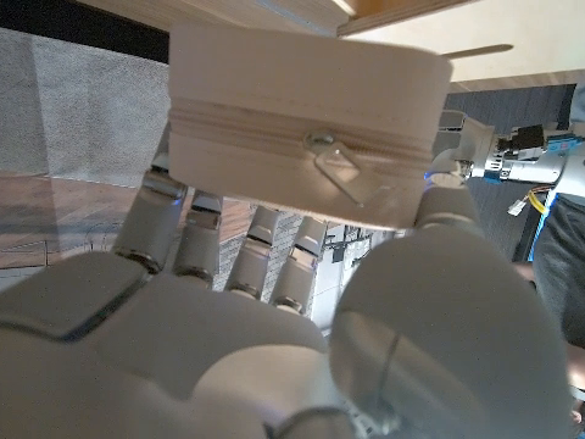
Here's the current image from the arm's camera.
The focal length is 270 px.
Input: How far apart are the point at (494, 60) and the point at (124, 17) in real space, point to point? Roughly is fine. Write numbers in words.
Output: fifty-eight centimetres
Input: How far apart are the point at (334, 16) and the point at (529, 43) in real space, point to point? Roughly is fine. Write numbers in words.
Output: thirty centimetres
Input: How far apart are the point at (464, 49) and the point at (137, 65) in real space, point to point? Roughly is fine. Write numbers in words.
Output: fifty-two centimetres
Input: How far is the point at (137, 65) from me, looking through this camera? Roughly is fine. Write numbers in words.
Output: forty-nine centimetres
Input: distance camera the point at (529, 43)
Roughly is fine. Write numbers in words.
Output: nineteen centimetres
